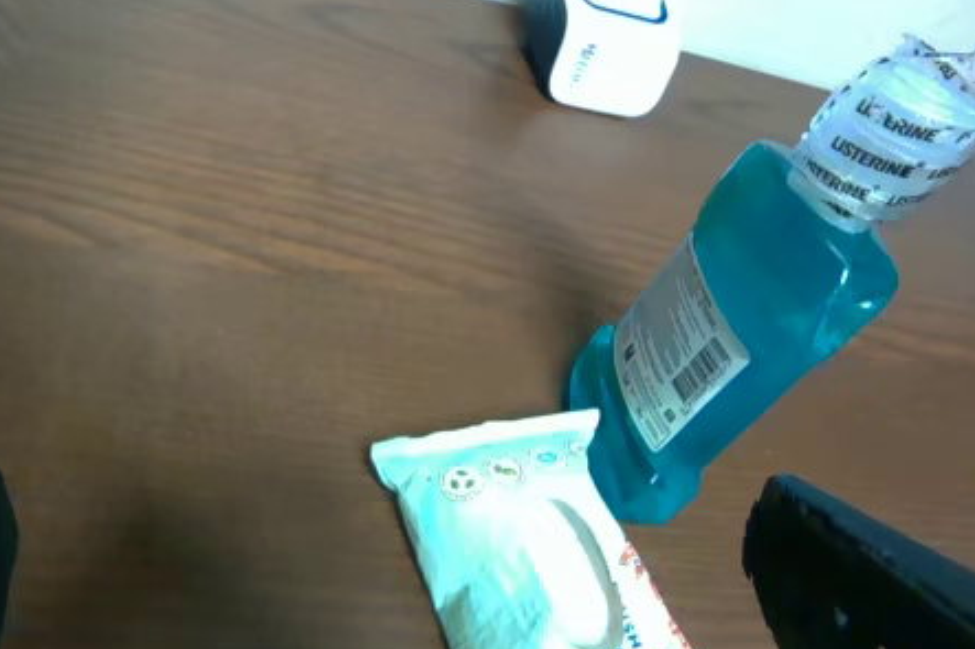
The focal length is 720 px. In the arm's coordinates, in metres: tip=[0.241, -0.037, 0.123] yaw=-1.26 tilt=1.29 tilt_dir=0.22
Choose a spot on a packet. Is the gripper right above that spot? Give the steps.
Packet: at (542, 592)
Going straight down, the gripper lands: below the picture
Gap right in the picture ≈ 0.075 m
Gap up in the picture ≈ 0.039 m
Picture right, in the arm's axes = (cos(yaw), sin(yaw)) = (cos(-1.26), sin(-1.26)) = (0.306, -0.952)
Picture up, in the arm's axes = (-sin(yaw), cos(yaw)) = (0.952, 0.306)
Move = gap right × picture right + gap up × picture up = 0.075 × (0.306, -0.952) + 0.039 × (0.952, 0.306) = (0.060, -0.059) m
Goal = tip + move = (0.241, -0.037) + (0.060, -0.059) = (0.301, -0.096) m
Length of the move = √(0.060² + (-0.059)²) = 0.084 m
Lined up (within 0.02 m)? 0.084 ≥ 0.02, so no
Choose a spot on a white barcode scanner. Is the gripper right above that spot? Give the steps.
White barcode scanner: at (601, 23)
Going straight down, the gripper lands: below the picture
Gap right in the picture ≈ 0.155 m
Gap up in the picture ≈ 0.394 m
Picture right, in the arm's axes = (cos(yaw), sin(yaw)) = (cos(-1.26), sin(-1.26)) = (0.306, -0.952)
Picture up, in the arm's axes = (-sin(yaw), cos(yaw)) = (0.952, 0.306)
Move = gap right × picture right + gap up × picture up = 0.155 × (0.306, -0.952) + 0.394 × (0.952, 0.306) = (0.423, -0.027) m
Goal = tip + move = (0.241, -0.037) + (0.423, -0.027) = (0.664, -0.064) m
Length of the move = √(0.423² + (-0.027)²) = 0.424 m
Lined up (within 0.02 m)? 0.424 ≥ 0.02, so no
